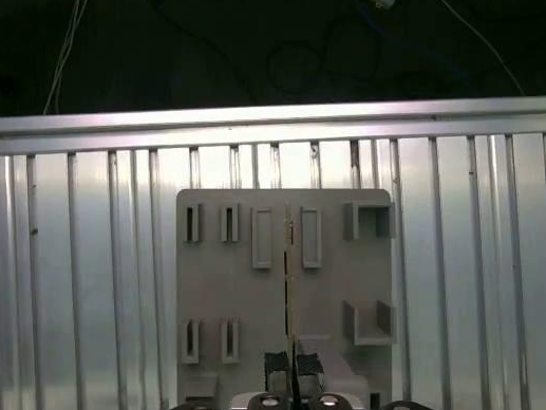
Q: Estimate the distance between the camera and the grey plate @ 213,290. Tell me briefly.
A: The depth is 0.397 metres.
Q: please estimate depth for the spot at pixel 347,337
Tell me briefly.
A: 0.400 metres, roughly.
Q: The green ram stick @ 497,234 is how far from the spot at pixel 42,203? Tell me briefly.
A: I don't see a green ram stick.
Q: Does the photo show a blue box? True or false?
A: False
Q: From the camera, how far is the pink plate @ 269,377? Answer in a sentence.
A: I can't answer that: there isn't a pink plate in the photo.
